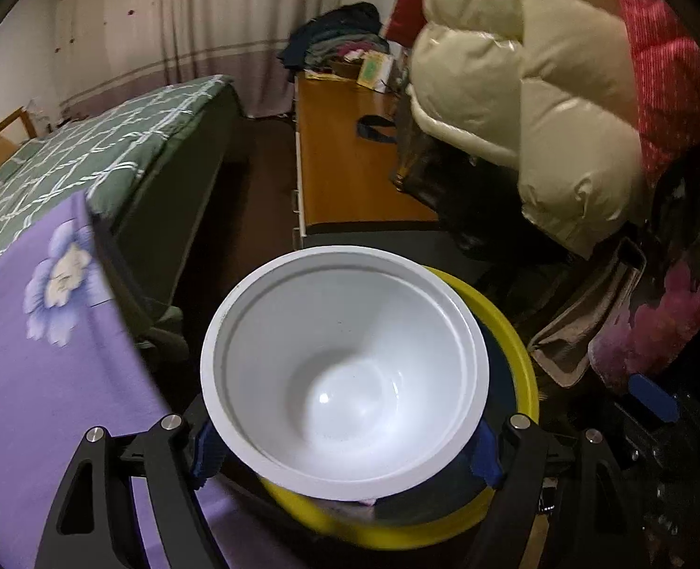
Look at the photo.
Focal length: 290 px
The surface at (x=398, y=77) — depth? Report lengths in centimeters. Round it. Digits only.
112
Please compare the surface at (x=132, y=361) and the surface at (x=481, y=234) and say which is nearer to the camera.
surface at (x=132, y=361)
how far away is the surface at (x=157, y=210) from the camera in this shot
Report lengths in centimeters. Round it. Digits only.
69
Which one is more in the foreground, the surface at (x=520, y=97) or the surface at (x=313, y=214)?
surface at (x=520, y=97)
